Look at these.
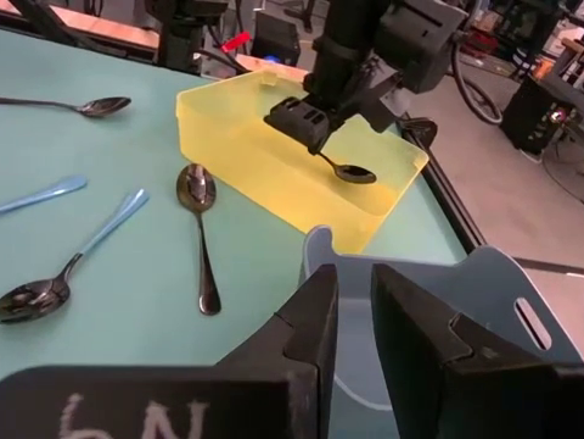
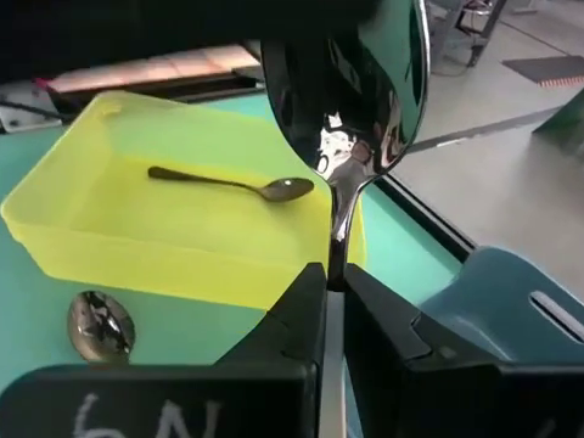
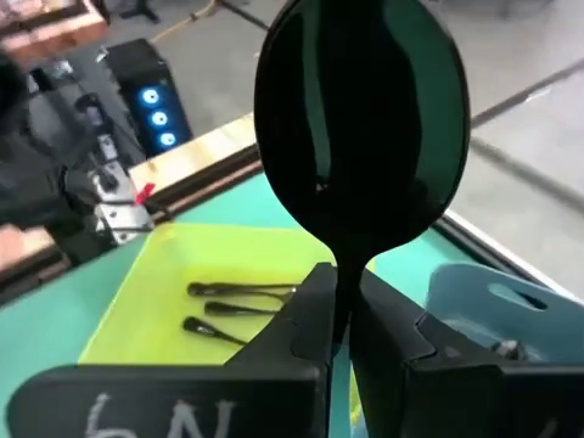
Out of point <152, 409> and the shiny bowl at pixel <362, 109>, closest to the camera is point <152, 409>.
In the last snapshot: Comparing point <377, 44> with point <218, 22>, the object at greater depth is point <218, 22>.
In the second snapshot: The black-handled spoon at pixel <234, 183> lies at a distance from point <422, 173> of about 176 centimetres.
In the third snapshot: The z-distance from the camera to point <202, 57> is 276 centimetres.
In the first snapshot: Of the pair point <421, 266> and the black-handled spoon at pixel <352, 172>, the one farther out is the black-handled spoon at pixel <352, 172>.
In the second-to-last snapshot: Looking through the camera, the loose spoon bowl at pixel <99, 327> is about 27 centimetres away.
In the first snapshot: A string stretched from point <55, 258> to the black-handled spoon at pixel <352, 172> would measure 32 centimetres.
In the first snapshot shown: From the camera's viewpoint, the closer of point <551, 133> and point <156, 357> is point <156, 357>.
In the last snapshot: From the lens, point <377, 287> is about 9 centimetres away.
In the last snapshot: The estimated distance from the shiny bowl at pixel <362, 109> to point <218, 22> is 353 centimetres.
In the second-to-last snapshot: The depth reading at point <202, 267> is 28 centimetres.
